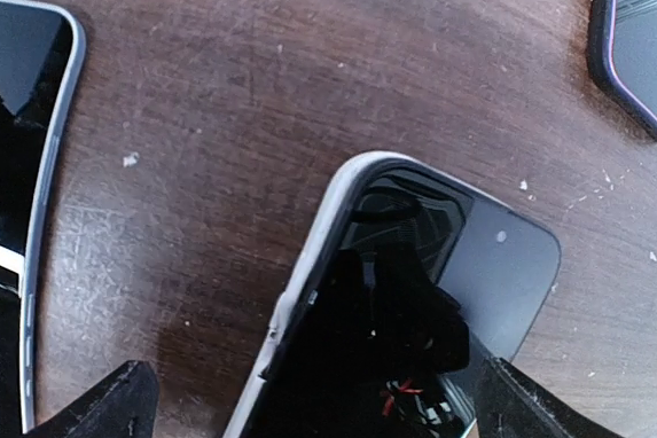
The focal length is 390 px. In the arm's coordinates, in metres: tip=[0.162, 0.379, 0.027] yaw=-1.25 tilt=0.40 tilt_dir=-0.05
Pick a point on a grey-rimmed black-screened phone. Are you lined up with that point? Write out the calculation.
Grey-rimmed black-screened phone: pixel (395, 336)
Where the gripper would land: (311, 377)
Error right in the picture ≈ 0.024 m
Error up in the picture ≈ 0.011 m
Picture right, in the arm's axes = (cos(yaw), sin(yaw)) = (cos(-1.25), sin(-1.25)) = (0.315, -0.949)
Picture up, in the arm's axes = (-sin(yaw), cos(yaw)) = (0.949, 0.315)
Move = error right × picture right + error up × picture up = 0.024 × (0.315, -0.949) + 0.011 × (0.949, 0.315) = (0.018, -0.019) m
New position = tip + move = (0.162, 0.379) + (0.018, -0.019) = (0.180, 0.360) m
Length of the move = √(0.018² + (-0.019)²) = 0.026 m
Lined up (within 0.02 m)? 0.026 ≥ 0.02, so no
